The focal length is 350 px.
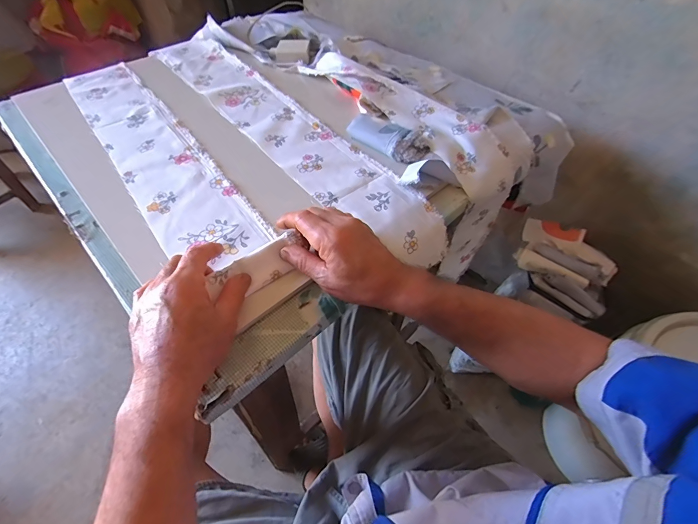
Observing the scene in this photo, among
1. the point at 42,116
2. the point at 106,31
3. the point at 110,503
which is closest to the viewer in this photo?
the point at 110,503

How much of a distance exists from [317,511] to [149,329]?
34.5 cm

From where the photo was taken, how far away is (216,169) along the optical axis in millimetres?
479

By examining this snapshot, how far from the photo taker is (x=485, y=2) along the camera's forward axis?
0.693m

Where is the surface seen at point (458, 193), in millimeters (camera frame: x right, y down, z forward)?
(149, -93, 481)

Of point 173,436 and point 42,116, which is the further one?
point 42,116

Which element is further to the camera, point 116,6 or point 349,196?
point 116,6

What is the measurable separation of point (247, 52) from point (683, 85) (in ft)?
2.434

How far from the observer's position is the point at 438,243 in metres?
0.455

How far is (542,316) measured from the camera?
0.345 meters

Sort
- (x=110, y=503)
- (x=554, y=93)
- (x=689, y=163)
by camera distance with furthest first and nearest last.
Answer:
(x=554, y=93) → (x=689, y=163) → (x=110, y=503)

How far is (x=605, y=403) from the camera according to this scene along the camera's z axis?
0.965 feet

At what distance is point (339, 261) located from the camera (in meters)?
0.326

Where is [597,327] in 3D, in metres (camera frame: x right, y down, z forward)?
(0.573, 0.151, 0.814)

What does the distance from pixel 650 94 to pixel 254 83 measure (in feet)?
2.215

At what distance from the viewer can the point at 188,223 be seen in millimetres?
422

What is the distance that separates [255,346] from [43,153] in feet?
1.463

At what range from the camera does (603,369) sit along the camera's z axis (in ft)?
1.034

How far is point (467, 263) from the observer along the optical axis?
70.2 centimetres

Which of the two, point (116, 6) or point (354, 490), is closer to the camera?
point (354, 490)

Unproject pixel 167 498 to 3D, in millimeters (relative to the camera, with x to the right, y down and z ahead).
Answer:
(-117, 153, 228)

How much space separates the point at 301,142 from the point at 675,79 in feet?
1.960

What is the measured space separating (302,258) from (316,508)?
1.116 feet
